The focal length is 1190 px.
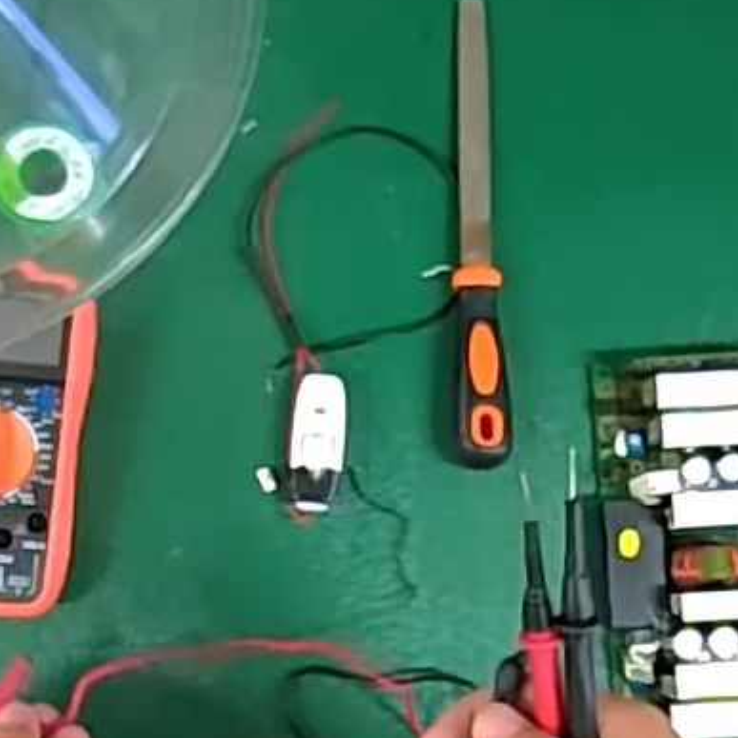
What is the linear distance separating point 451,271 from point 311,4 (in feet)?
0.535

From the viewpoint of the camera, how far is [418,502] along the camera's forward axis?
627 mm

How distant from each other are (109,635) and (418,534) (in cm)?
17.3

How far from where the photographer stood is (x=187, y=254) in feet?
2.111

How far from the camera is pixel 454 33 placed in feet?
2.234

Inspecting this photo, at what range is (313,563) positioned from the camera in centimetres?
62.4

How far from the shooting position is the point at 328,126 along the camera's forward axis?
66.8cm

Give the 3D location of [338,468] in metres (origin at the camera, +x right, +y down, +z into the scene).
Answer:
(-0.016, 0.053, 0.622)

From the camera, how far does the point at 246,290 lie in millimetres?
644

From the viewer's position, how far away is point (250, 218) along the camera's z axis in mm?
655

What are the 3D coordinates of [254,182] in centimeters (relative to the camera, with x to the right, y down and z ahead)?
(-6.2, -9.7, 65.8)

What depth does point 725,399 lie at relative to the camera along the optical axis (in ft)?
2.039

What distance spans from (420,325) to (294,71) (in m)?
0.152

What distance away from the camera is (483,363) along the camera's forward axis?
0.627 meters

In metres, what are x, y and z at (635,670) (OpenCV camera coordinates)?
(0.138, 0.156, 0.603)
